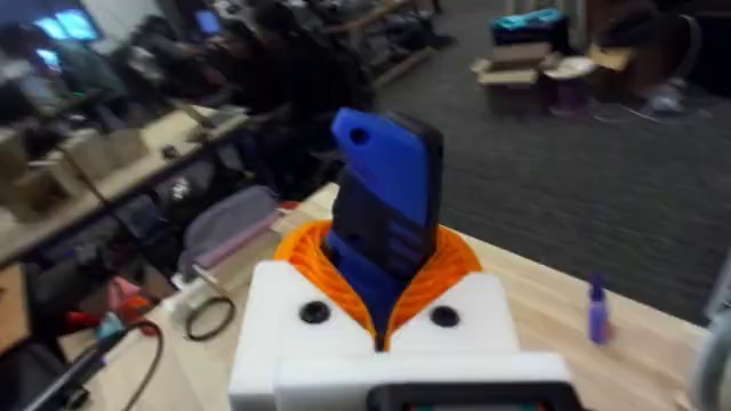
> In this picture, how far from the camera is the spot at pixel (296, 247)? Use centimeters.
around 16.6 centimeters
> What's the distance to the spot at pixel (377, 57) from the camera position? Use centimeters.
around 469.9 centimeters
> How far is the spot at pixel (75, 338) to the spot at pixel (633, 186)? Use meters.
around 2.397 meters
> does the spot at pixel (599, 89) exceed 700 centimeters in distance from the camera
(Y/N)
N
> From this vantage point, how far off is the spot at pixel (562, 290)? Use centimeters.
around 65.9 centimeters
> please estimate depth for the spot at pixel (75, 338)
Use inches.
around 40.2 inches
